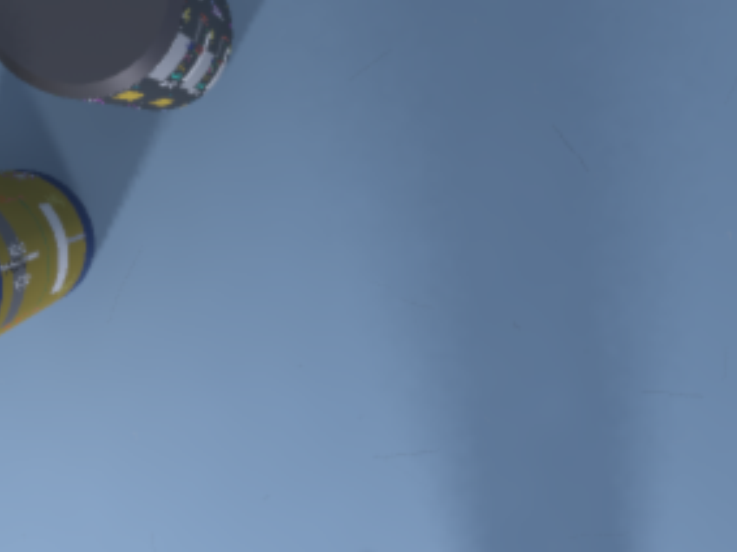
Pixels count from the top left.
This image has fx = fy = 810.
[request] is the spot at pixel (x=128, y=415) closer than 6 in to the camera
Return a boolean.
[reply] False
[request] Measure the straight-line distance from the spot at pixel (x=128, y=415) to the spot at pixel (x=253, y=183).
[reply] 5.1 in
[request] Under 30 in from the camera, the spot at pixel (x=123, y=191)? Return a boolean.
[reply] True
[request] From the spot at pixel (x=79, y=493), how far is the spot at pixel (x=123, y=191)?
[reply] 6.0 in
